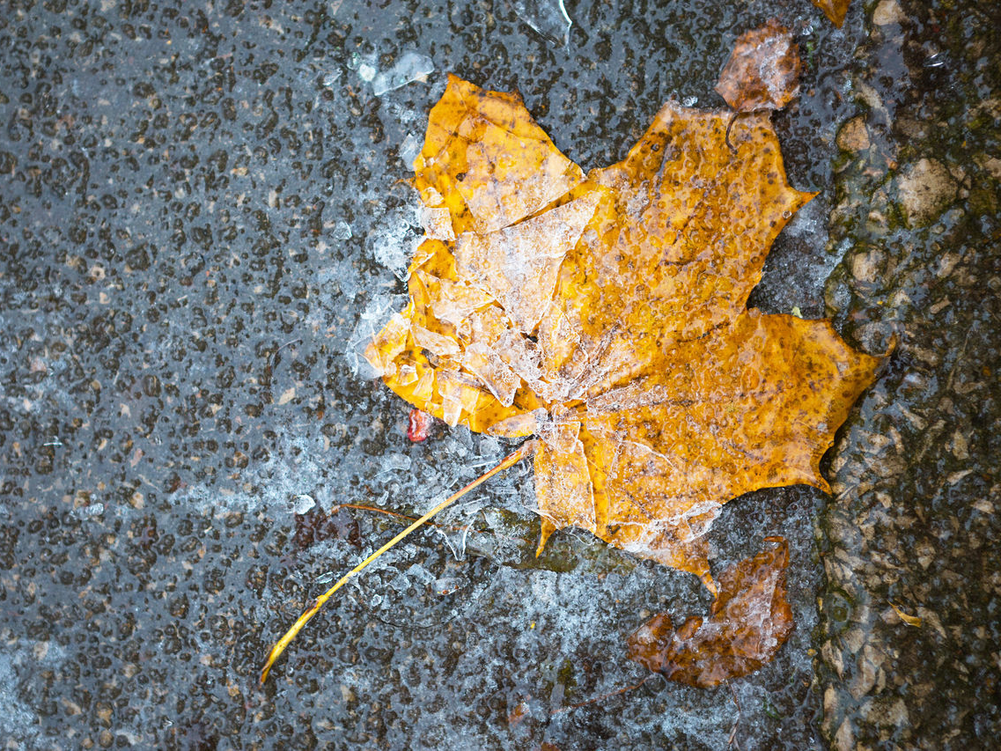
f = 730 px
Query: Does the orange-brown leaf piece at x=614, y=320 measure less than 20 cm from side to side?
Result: yes
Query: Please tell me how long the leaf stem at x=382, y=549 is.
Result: 9.4 cm
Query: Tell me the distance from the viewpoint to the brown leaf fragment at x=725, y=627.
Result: 18.8 cm
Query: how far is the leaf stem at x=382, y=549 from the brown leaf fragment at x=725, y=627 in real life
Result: 9.1 cm
